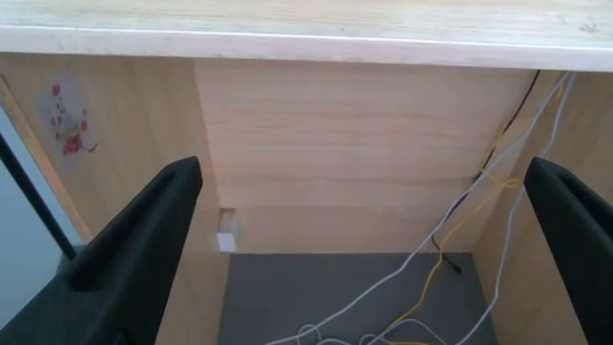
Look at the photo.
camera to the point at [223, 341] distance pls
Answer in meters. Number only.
1.120
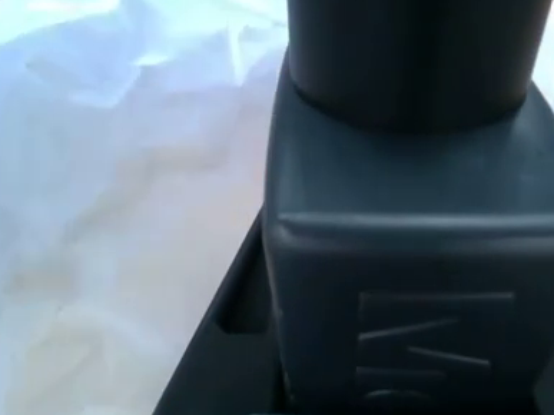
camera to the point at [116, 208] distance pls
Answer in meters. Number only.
0.144
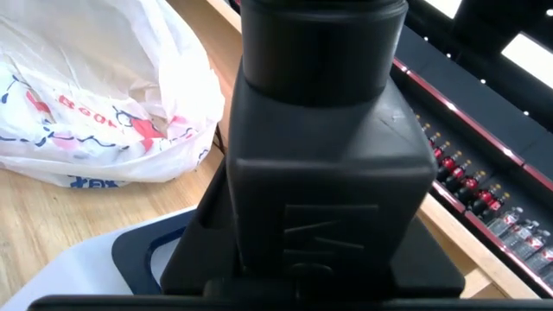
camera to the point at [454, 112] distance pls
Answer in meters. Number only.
1.737
